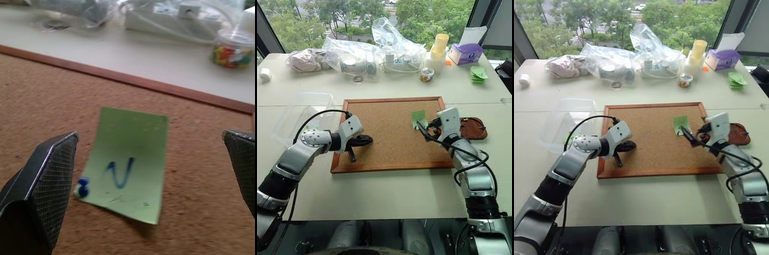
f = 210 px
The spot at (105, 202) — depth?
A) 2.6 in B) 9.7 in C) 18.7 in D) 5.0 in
D

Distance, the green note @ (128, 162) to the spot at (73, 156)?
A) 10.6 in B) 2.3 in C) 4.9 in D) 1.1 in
B

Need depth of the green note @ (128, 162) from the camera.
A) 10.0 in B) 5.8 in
B

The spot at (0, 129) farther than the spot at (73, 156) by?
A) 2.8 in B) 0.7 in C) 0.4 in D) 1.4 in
A

